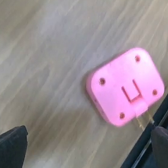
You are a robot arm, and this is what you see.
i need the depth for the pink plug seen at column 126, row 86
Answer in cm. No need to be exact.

~21 cm

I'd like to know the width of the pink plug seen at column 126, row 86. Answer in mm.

~68 mm

